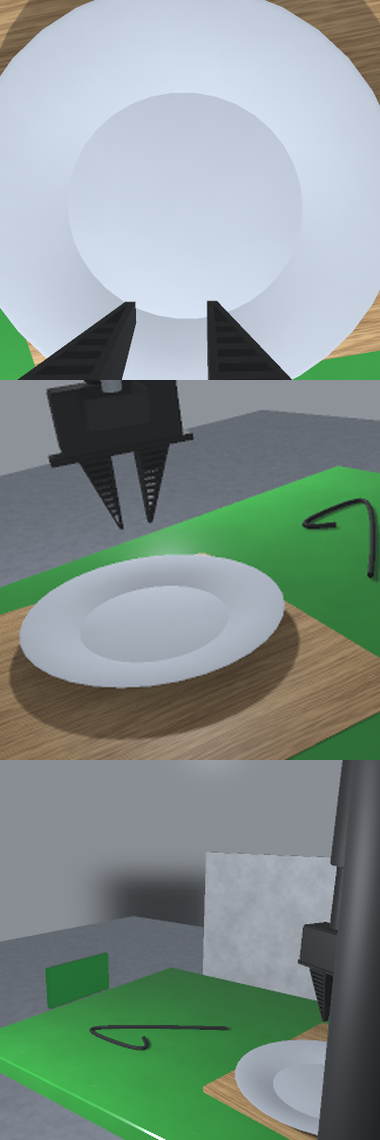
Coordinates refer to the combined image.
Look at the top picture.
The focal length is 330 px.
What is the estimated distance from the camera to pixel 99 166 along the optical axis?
204 millimetres

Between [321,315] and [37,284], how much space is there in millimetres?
177

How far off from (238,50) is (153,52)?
4.6 cm

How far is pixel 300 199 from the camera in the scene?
0.200 m

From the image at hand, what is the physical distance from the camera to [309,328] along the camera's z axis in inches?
8.20

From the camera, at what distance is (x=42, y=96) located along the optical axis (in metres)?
0.188

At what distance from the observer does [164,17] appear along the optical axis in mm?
173

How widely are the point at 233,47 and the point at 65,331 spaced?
0.652 ft

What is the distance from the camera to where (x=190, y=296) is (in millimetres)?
219

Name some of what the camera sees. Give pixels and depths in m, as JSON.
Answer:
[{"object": "plate", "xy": [183, 183], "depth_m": 0.203}]

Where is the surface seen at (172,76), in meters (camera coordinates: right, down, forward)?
(-0.010, -0.064, 0.186)

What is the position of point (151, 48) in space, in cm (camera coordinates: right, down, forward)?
(-2.1, -7.7, 18.0)

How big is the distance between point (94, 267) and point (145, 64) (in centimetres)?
12.9

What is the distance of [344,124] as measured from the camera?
0.588 feet

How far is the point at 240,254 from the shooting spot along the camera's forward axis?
0.691 ft
